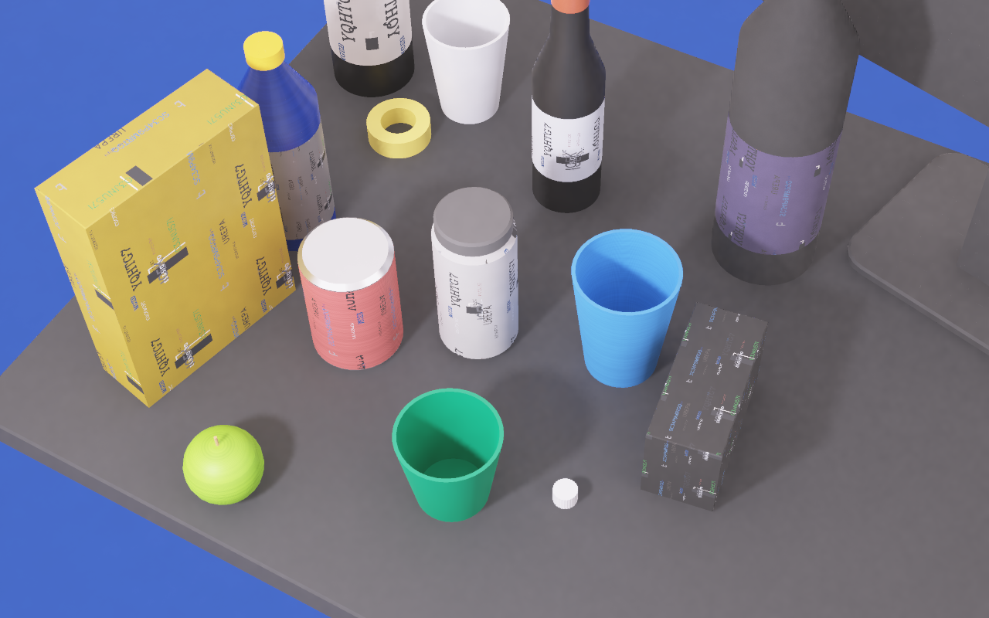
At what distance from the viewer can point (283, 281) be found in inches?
50.11

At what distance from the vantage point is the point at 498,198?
1159 millimetres

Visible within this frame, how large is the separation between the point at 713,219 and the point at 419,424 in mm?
348

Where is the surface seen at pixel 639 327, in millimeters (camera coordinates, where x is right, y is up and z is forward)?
(108, -14, 1148)

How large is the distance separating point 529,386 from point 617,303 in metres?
0.097

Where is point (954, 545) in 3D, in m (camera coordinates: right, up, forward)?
(0.338, -0.174, 1.134)

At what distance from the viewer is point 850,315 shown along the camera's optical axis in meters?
1.266

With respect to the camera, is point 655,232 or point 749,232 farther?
point 655,232

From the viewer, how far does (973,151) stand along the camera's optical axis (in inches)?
101.58

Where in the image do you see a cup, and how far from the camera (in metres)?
(470, 67), 1.342 metres

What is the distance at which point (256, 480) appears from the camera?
1.150 m

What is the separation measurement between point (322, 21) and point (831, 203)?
165.0 cm

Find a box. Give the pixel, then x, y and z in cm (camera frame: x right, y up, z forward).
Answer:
[702, 406], at (15.1, -7.1, 112.2)

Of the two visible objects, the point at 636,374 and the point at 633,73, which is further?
the point at 633,73

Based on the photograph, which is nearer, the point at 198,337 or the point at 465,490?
the point at 465,490

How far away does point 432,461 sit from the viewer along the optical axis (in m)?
1.180

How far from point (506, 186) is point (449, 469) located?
29.7 centimetres

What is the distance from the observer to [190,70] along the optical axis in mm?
2741

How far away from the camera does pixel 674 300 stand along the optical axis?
1.150 meters
